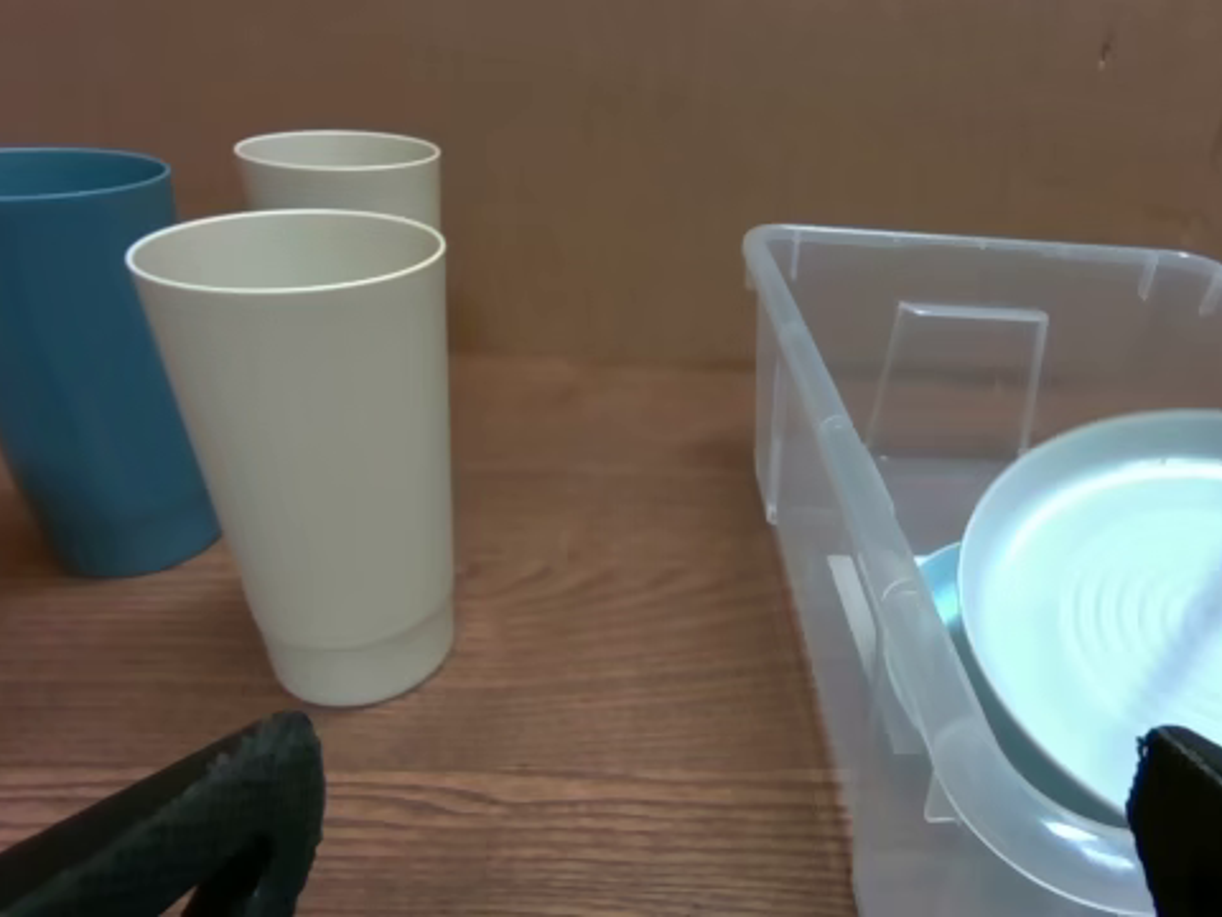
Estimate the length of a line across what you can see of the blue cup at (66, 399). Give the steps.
True span: about 17.8 cm
Edge pixels: (32, 148), (90, 575)
Span in the image = sqrt((90 - 32)^2 + (575 - 148)^2) = 431 px
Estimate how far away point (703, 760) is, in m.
0.30
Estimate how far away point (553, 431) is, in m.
0.51
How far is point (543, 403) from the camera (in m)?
0.54
